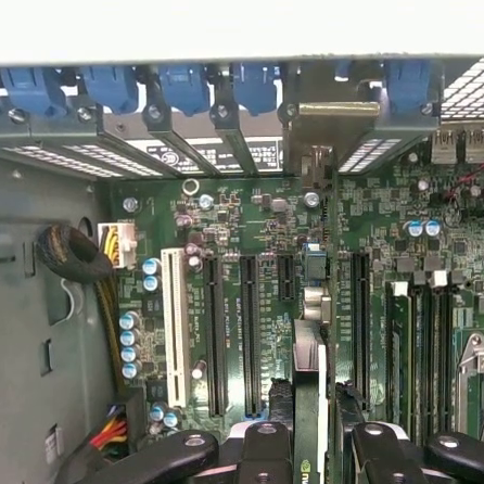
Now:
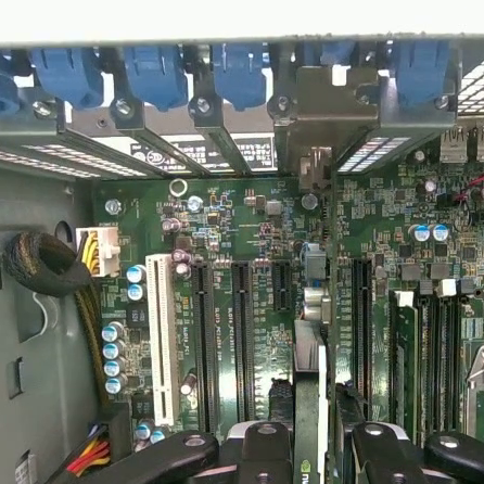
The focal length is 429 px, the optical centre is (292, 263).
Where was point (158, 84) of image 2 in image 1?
[187, 92]
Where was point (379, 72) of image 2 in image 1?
[372, 83]
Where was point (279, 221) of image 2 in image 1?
[283, 218]
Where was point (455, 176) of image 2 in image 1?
[446, 176]
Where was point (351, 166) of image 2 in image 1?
[349, 167]
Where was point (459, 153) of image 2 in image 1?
[449, 155]
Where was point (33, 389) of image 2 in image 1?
[59, 368]
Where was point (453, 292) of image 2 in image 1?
[444, 283]
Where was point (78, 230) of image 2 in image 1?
[100, 225]
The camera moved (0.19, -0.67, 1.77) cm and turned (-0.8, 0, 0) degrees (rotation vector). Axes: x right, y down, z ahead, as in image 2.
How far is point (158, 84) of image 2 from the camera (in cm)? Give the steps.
In image 1: (187, 92)
Lens distortion: small
Without the rotation = (187, 92) rotated by (0.8, 0, 0) degrees = (186, 85)
Disparity in x = 186 - 158 = 28 px
Pixels from centre = 186 - 292 = -106 px
Depth = (focal length * move right - pixels from centre * move ahead) / disparity = (429 * 0.19 - (-106) * 1.77) / 28 = (81.51 - (-187.62)) / 28 = 269.13 / 28 = 9.6 cm
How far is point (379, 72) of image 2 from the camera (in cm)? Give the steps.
In image 1: (372, 83)
Lens distortion: small
Without the rotation = (372, 83) rotated by (0.8, 0, 0) degrees = (372, 76)
Disparity in x = 372 - 379 = -7 px, too small to triangulate
Depth by eye: about 10.6 cm
